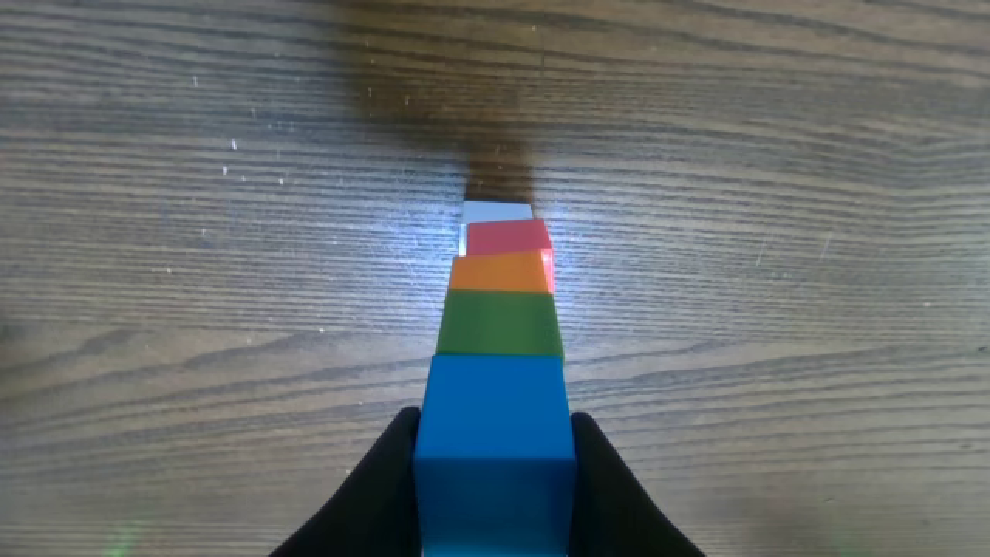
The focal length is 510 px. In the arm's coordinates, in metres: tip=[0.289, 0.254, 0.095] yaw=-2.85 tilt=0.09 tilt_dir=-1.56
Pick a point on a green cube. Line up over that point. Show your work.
Green cube: at (501, 324)
Where the gripper would land: (494, 439)
Error right in the image ≈ 0.002 m
Error up in the image ≈ 0.017 m
Image right, in the arm's axes = (cos(yaw), sin(yaw)) = (cos(-2.85), sin(-2.85)) = (-0.958, -0.287)
Image up, in the arm's axes = (-sin(yaw), cos(yaw)) = (0.287, -0.958)
Move = error right × image right + error up × image up = 0.002 × (-0.958, -0.287) + 0.017 × (0.287, -0.958) = (0.003, -0.017) m
New position = tip + move = (0.289, 0.254) + (0.003, -0.017) = (0.292, 0.237) m
Length of the move = √(0.003² + (-0.017)²) = 0.017 m
Already lined up (within 0.02 m)? 0.017 < 0.02, so yes
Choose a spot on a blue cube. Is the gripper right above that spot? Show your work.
Blue cube: at (495, 418)
Where the gripper would land: (494, 439)
Error right in the image ≈ 0.000 m
Error up in the image ≈ 0.014 m
Image right, in the arm's axes = (cos(yaw), sin(yaw)) = (cos(-2.85), sin(-2.85)) = (-0.958, -0.287)
Image up, in the arm's axes = (-sin(yaw), cos(yaw)) = (0.287, -0.958)
Move = error right × image right + error up × image up = 0.000 × (-0.958, -0.287) + 0.014 × (0.287, -0.958) = (0.004, -0.013) m
New position = tip + move = (0.289, 0.254) + (0.004, -0.013) = (0.293, 0.241) m
Length of the move = √(0.004² + (-0.013)²) = 0.014 m
Lined up (within 0.02 m)? 0.014 < 0.02, so yes
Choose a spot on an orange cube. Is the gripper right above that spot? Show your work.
Orange cube: at (501, 271)
Where the gripper would land: (494, 439)
Error right in the image ≈ 0.002 m
Error up in the image ≈ 0.018 m
Image right, in the arm's axes = (cos(yaw), sin(yaw)) = (cos(-2.85), sin(-2.85)) = (-0.958, -0.287)
Image up, in the arm's axes = (-sin(yaw), cos(yaw)) = (0.287, -0.958)
Move = error right × image right + error up × image up = 0.002 × (-0.958, -0.287) + 0.018 × (0.287, -0.958) = (0.003, -0.018) m
New position = tip + move = (0.289, 0.254) + (0.003, -0.018) = (0.292, 0.236) m
Length of the move = √(0.003² + (-0.018)²) = 0.018 m
Lined up (within 0.02 m)? 0.018 < 0.02, so yes
